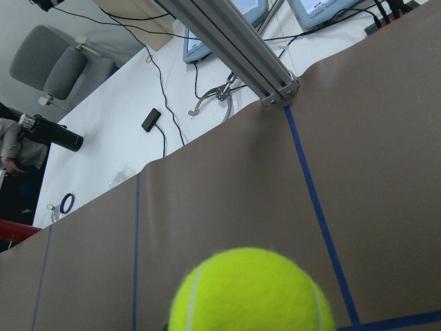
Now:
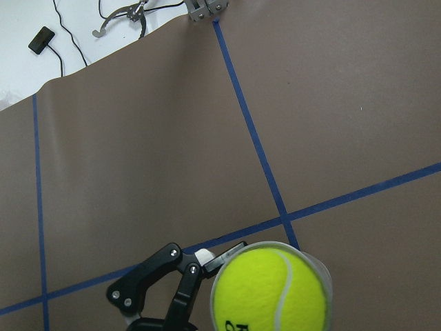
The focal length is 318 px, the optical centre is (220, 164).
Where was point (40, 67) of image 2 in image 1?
[149, 143]
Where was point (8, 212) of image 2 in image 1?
[114, 277]
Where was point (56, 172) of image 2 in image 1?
[150, 244]
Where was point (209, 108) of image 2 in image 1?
[279, 194]
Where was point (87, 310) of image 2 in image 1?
out of view
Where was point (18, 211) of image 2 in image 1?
[121, 277]
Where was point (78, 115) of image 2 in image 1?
[170, 193]
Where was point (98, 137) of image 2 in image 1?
[183, 215]
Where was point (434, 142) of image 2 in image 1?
out of view
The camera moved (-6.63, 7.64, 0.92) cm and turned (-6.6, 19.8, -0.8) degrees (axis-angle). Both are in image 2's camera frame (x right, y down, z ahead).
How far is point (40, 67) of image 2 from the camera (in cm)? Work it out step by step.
In image 1: (149, 143)
Lens distortion: small
With the camera's turn undone = (149, 143) rotated by (6.6, -19.8, 0.8) degrees = (16, 97)
Disparity in y = 97 - 67 = 30 px
Pixels from centre = 97 - 164 = -67 px
Depth = (focal length * move down - pixels from centre * move ahead) / disparity = (318 * 7.64 - (-67) * 0.92) / 30 = (2429.52 - (-61.64)) / 30 = 2491.16 / 30 = 83.0 cm
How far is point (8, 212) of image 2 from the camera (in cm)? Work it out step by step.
In image 1: (114, 277)
Lens distortion: small
With the camera's turn undone = (114, 277) rotated by (6.6, -19.8, 0.8) degrees = (-25, 253)
Disparity in y = 253 - 212 = 41 px
Pixels from centre = 253 - 164 = 89 px
Depth = (focal length * move down - pixels from centre * move ahead) / disparity = (318 * 7.64 - 89 * 0.92) / 41 = (2429.52 - 81.88) / 41 = 2347.64 / 41 = 57.3 cm
